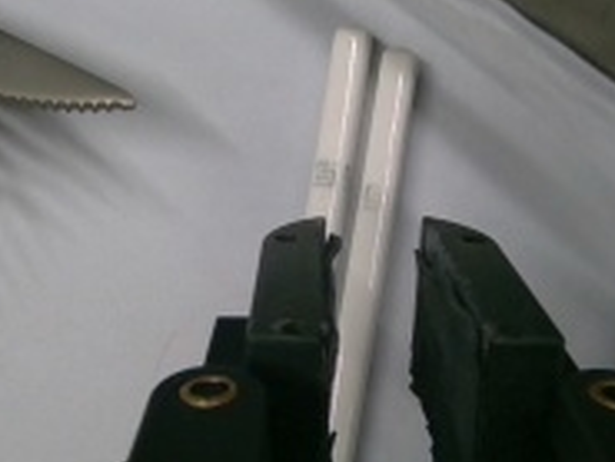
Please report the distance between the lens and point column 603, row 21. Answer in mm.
129 mm

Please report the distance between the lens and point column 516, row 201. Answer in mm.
138 mm

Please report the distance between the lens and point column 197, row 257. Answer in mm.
146 mm

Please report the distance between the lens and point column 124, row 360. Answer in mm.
142 mm

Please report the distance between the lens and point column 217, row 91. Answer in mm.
155 mm

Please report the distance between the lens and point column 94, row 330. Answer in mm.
145 mm

